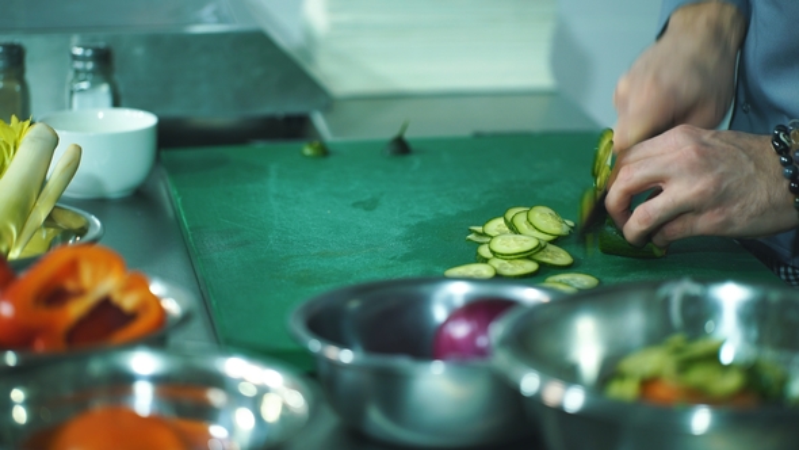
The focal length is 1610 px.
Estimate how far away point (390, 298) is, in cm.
114.4
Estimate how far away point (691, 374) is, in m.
1.03
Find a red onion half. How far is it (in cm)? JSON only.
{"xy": [469, 330], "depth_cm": 110.4}
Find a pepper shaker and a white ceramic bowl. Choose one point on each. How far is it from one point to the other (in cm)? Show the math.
Pepper shaker: pixel (92, 77), depth ≈ 172.2 cm
White ceramic bowl: pixel (106, 149), depth ≈ 157.2 cm
Gap across the image ≈ 9.3 cm
Depth gap = 172.2 − 157.2 = 15.0 cm
Distance = √(gap across the image² + depth gap²) = √(9.3² + 15.0²) = 17.6 cm
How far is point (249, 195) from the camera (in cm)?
161.9
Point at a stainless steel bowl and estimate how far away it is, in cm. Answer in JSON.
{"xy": [60, 233], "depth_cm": 135.7}
